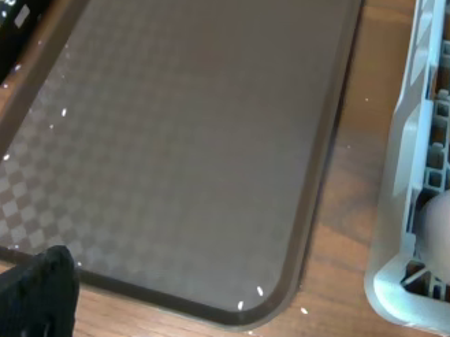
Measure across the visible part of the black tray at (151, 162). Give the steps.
Physical size ≈ 30.0 cm
Edge pixels: (39, 60), (328, 146)
Size in the image = sqrt((328 - 39)^2 + (146 - 60)^2) = 302 px
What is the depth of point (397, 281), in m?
0.305
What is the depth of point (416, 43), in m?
0.389
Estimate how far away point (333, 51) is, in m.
0.441
